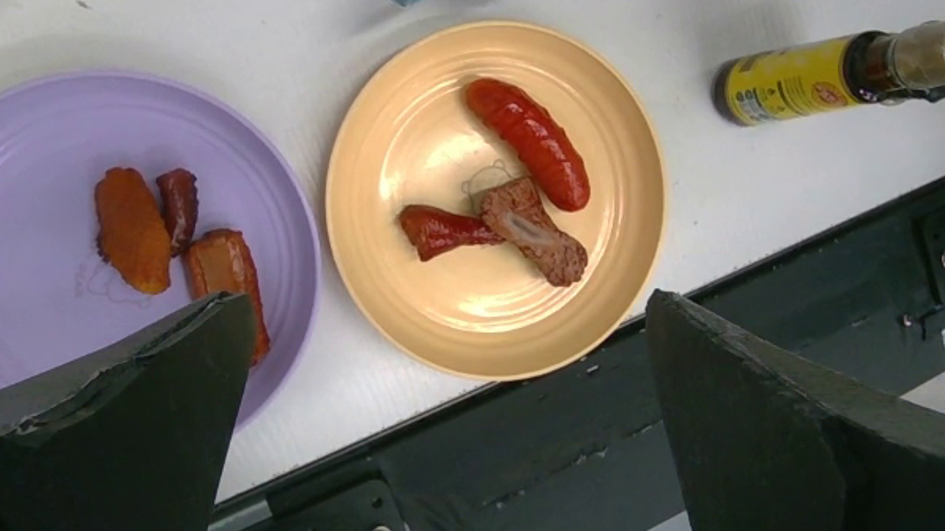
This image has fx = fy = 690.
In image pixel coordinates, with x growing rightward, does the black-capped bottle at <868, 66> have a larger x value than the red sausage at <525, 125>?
yes

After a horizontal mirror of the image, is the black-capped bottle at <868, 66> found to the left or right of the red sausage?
left

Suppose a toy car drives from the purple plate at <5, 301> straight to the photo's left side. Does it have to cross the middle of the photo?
no

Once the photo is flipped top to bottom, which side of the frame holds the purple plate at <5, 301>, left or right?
left

